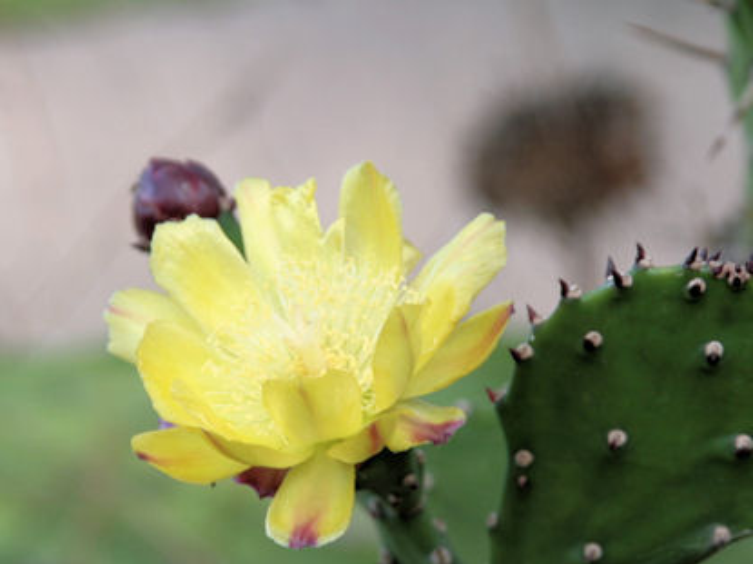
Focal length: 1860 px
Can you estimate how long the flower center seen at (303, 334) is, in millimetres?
36 millimetres.
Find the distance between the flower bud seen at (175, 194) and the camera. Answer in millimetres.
309 millimetres.
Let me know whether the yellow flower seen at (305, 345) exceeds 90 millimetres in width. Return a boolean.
False
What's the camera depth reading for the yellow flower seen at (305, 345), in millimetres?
293 millimetres.
